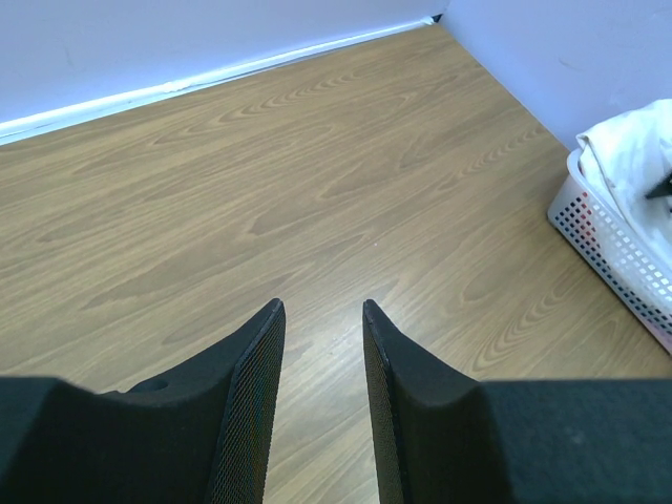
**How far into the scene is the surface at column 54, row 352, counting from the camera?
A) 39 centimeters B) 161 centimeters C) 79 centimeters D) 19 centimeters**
A

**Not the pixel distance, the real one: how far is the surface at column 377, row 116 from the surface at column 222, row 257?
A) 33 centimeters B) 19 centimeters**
A

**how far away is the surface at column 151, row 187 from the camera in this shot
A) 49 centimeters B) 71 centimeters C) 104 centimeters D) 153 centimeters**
A

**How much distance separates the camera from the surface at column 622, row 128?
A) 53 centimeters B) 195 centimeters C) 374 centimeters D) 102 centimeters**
A

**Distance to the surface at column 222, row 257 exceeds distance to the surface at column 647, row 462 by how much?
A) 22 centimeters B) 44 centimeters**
B

